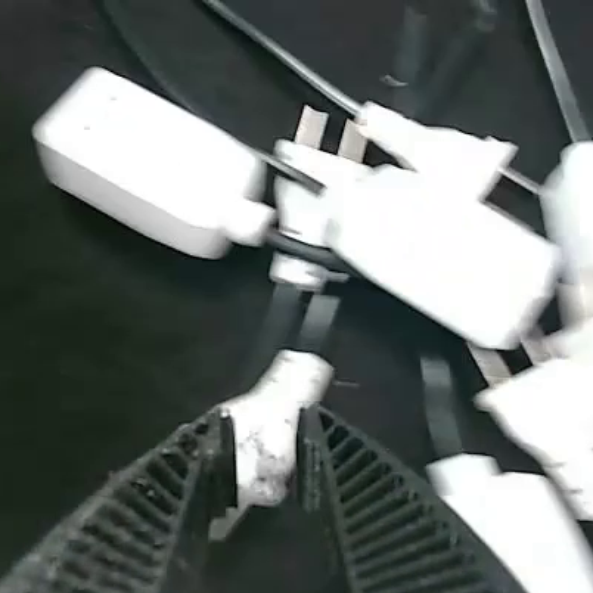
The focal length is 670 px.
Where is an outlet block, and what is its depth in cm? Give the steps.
Pixel: (142, 177)
Edge pixels: (124, 225), (186, 111)
Size in the image = √((186 − 124)² + (225 − 111)²) = 130 px
Actual size ≈ 3.4 cm
Distance = focal length × actual size ÷ size in the image = 670 × 3.4 ÷ 130 = 17.5 cm
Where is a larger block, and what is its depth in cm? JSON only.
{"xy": [444, 251], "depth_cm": 16.6}
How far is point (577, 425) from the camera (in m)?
0.159
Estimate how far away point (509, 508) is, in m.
0.147
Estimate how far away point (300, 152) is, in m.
0.192
